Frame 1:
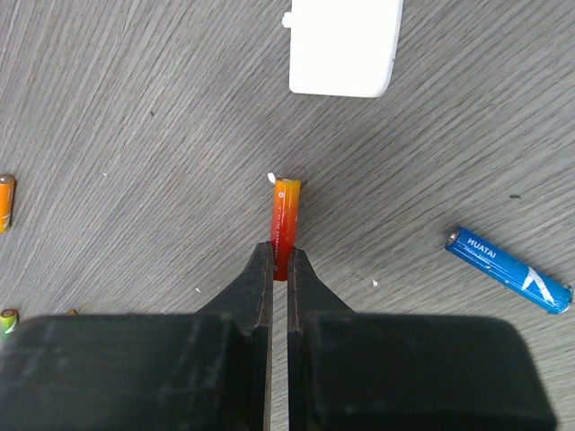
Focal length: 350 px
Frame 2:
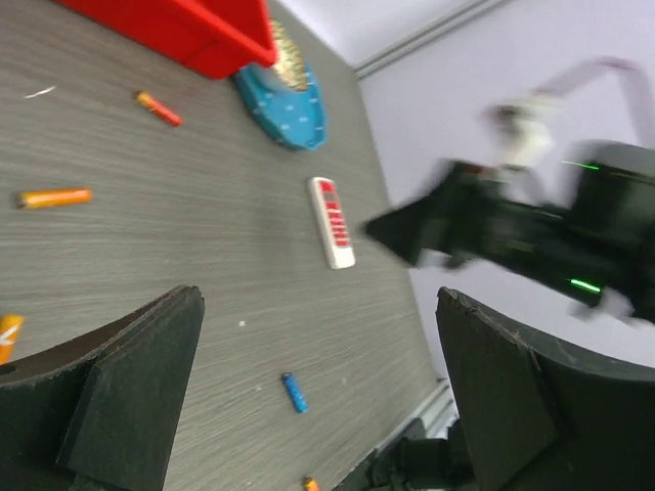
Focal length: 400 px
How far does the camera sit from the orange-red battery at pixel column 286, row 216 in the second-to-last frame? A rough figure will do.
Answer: 140 mm
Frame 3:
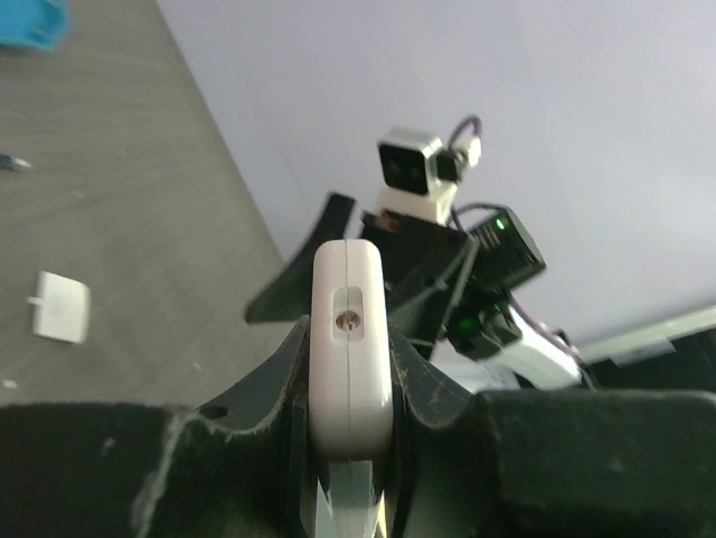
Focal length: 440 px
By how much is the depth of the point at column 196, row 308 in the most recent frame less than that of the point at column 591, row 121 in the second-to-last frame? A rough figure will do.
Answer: 237 mm
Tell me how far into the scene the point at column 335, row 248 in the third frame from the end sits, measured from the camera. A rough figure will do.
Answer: 150 mm
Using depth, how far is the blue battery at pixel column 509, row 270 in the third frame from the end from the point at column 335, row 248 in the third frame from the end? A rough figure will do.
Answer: 64 mm
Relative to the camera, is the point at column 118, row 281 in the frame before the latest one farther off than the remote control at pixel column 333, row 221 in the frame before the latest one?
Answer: No
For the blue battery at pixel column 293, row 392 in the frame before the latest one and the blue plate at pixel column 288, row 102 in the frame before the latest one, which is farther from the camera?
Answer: The blue plate
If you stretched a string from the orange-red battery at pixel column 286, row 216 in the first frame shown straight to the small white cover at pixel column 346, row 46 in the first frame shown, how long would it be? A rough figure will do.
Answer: 65 mm
